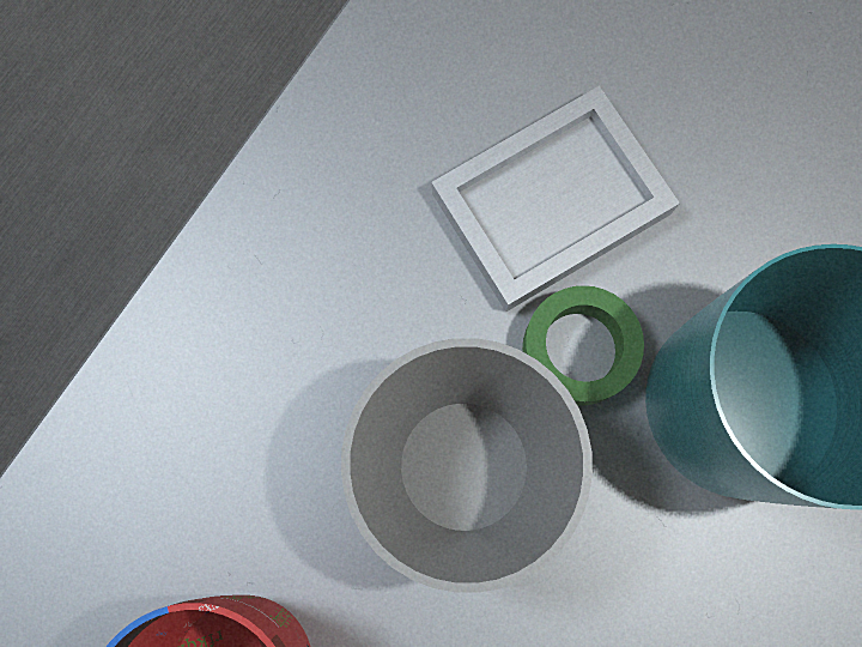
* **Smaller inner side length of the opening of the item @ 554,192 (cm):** 4.8
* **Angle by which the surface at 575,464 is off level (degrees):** 80
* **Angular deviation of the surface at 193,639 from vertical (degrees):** 89
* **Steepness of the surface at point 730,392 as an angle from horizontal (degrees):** 0
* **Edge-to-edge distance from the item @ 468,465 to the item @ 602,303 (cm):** 1.4
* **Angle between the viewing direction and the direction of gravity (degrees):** 11
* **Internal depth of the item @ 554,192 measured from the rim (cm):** 0.8
